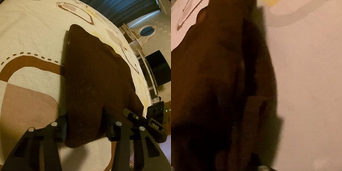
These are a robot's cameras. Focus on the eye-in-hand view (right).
Query: So how far away from us is the spot at <196, 114> in this picture (cm)? No need to be exact.
Result: 7 cm
Query: Which lies at a shorter distance from the camera: the spot at <266, 79> or the spot at <302, 92>?
Result: the spot at <302, 92>
Query: distance from camera to the spot at <203, 2> (cm)? No need to be exact.
Result: 33 cm
Query: What's the camera depth reading for the spot at <237, 159> (cm)? No need to be exact.
Result: 8 cm
Query: I'd like the distance from the camera to the spot at <296, 45>. Measure in cm. No need to be exact.
Result: 10 cm
Query: What's the distance to the spot at <326, 62> from the camera position (cm)? No need to be exact.
Result: 8 cm
